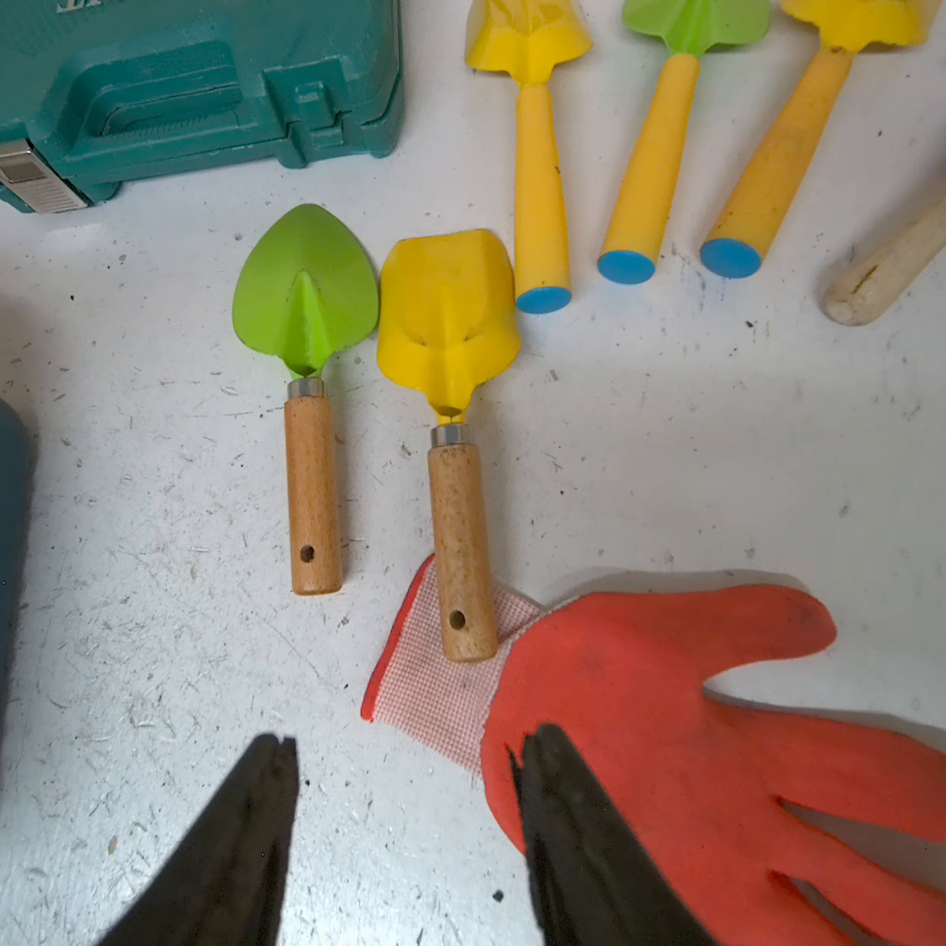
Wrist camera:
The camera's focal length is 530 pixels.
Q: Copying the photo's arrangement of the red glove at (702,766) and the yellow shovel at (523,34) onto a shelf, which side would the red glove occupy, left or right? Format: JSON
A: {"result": "right"}
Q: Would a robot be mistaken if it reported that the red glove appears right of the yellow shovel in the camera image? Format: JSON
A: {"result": "no"}
